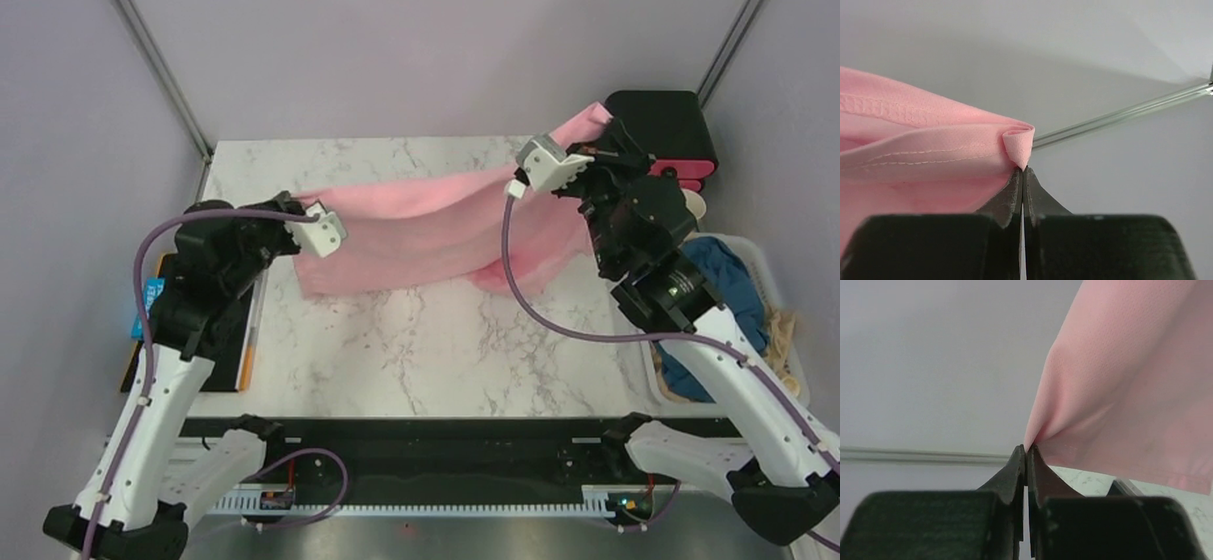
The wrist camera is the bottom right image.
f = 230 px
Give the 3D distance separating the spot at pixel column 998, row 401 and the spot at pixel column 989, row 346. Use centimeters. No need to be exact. 16 centimeters
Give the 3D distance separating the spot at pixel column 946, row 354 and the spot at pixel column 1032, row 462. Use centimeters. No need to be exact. 49 centimeters
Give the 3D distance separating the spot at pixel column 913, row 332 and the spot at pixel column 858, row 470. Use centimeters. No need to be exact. 34 centimeters
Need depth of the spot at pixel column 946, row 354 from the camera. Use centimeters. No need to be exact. 53 centimeters
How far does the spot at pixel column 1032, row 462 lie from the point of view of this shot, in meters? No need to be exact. 0.11 meters
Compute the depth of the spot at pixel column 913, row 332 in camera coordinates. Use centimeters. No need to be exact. 48 centimeters
